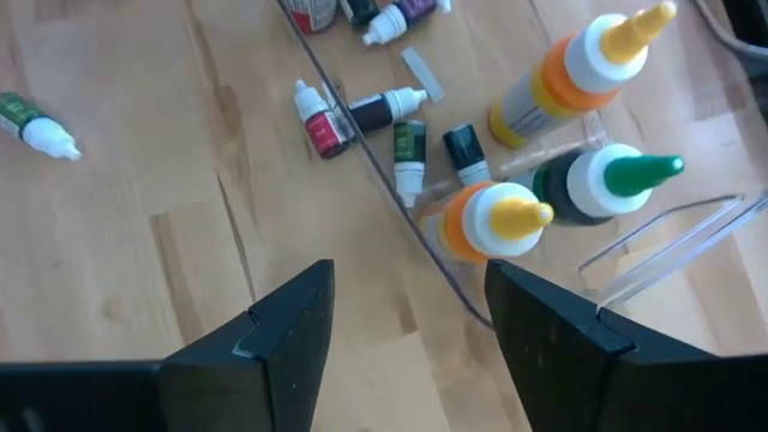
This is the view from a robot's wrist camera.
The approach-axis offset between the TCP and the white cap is 0.122 meters.
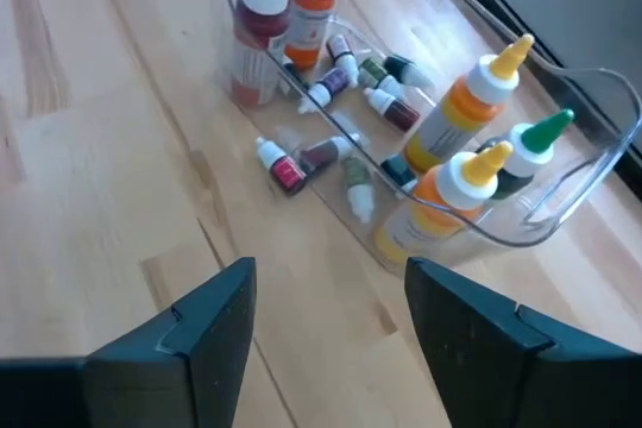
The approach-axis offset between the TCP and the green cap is 0.105 meters.
